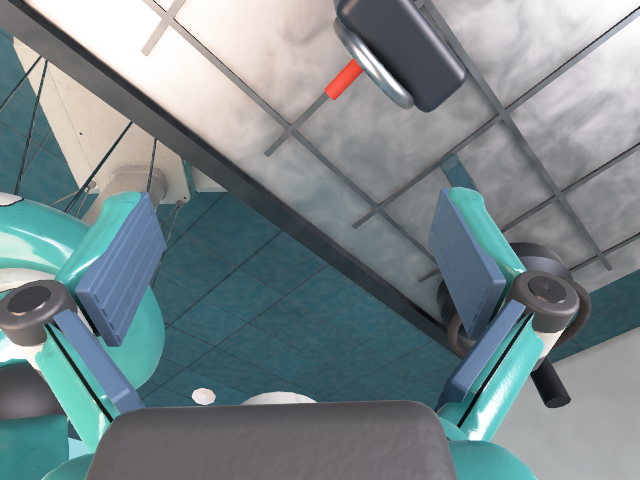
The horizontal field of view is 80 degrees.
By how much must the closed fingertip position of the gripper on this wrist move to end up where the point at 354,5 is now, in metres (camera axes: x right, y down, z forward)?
(0.027, -0.121, 0.076)

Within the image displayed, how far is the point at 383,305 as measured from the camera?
205.2 cm

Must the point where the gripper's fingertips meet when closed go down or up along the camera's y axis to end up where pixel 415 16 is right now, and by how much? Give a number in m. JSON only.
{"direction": "up", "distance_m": 0.118}

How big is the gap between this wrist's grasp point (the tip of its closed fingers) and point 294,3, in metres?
0.368

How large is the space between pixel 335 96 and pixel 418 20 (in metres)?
0.089

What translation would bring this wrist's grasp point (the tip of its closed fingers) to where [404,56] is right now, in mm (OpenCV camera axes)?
(58, -101, 92)

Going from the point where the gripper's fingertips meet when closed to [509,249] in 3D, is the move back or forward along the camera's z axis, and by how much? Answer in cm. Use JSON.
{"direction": "back", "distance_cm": 3.0}

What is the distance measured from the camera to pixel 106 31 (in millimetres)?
421

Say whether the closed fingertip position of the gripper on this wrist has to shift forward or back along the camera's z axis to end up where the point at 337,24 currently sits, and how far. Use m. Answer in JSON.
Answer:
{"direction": "forward", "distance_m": 0.094}

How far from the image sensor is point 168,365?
2340 mm

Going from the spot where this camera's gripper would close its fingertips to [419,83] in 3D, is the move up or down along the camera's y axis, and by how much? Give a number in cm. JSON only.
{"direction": "up", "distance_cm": 8.9}

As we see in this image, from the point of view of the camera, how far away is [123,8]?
0.408 m

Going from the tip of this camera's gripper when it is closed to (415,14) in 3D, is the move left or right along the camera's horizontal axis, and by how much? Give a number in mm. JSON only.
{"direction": "right", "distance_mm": 62}

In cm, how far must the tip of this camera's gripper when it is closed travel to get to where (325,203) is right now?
44.6

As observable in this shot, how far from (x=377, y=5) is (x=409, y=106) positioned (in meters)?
0.061

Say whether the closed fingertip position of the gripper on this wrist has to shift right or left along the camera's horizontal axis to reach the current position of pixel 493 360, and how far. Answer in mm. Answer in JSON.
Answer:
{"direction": "right", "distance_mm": 44}

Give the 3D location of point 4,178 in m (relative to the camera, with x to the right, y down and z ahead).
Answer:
(-1.216, -0.237, 1.479)

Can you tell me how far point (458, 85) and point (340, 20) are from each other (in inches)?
3.25

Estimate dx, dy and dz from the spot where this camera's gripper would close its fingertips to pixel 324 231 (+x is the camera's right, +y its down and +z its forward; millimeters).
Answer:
(15, -5, 479)

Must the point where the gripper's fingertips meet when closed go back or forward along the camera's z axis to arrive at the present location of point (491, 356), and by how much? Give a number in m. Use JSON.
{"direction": "back", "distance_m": 0.056}
